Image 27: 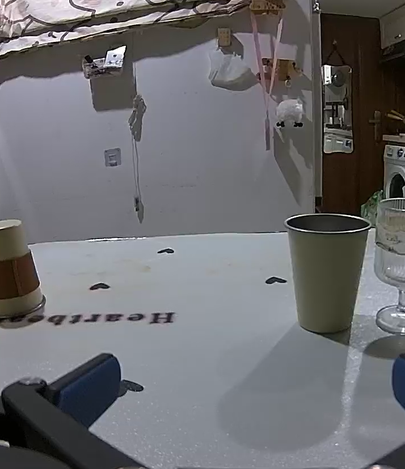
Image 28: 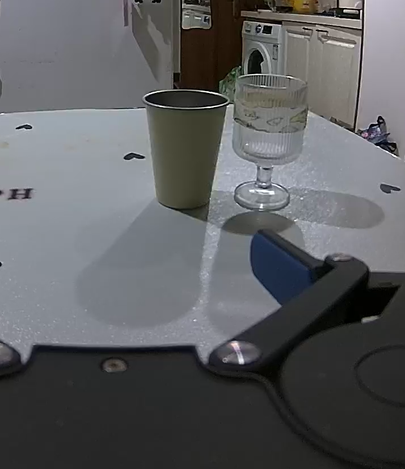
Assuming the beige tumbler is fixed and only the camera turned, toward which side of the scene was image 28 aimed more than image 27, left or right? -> right
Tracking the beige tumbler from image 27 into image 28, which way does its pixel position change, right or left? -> left
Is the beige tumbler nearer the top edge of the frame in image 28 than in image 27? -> yes
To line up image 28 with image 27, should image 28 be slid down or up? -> down
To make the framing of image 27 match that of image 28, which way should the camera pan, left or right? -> right
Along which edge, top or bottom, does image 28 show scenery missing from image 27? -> bottom
